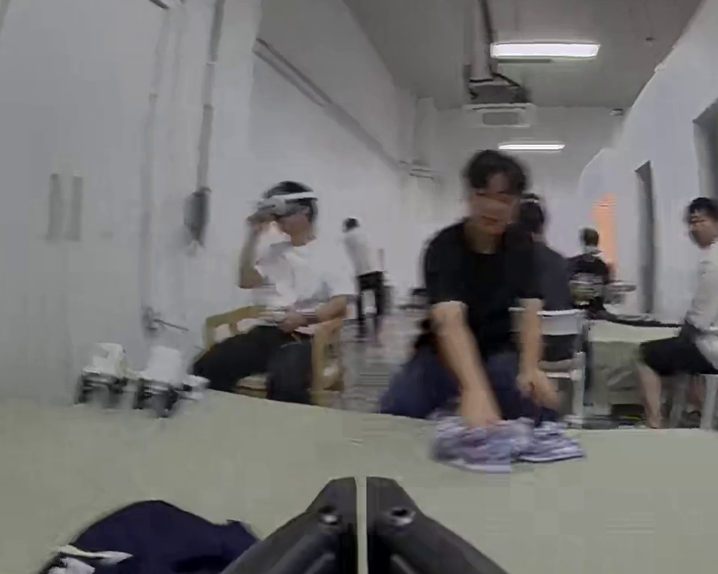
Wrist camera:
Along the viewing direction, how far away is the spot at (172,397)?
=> The camera is separated from the spot at (172,397) by 1.12 m.
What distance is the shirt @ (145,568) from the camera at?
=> The distance from the camera to the shirt @ (145,568) comes out to 0.36 m.
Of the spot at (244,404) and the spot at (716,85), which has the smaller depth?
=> Weighing the spot at (244,404) against the spot at (716,85) for camera distance, the nearer is the spot at (244,404).
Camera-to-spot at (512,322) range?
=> The camera is separated from the spot at (512,322) by 1.36 m.
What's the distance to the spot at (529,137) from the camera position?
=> The distance from the camera to the spot at (529,137) is 7.93 m.
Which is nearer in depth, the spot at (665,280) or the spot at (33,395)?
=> Comparing the spot at (665,280) and the spot at (33,395), the smaller distance from the camera belongs to the spot at (33,395).
